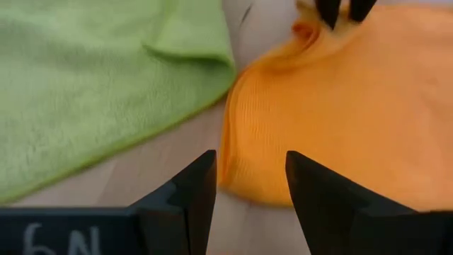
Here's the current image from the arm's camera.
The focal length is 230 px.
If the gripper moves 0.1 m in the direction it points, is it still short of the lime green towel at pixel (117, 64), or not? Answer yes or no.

No

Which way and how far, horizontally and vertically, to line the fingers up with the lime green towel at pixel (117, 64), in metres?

Go 0.086 m left and 0.041 m up.

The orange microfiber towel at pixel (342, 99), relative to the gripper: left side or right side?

I'm going with right.

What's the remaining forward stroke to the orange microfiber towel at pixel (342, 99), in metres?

I'd say 0.075 m.

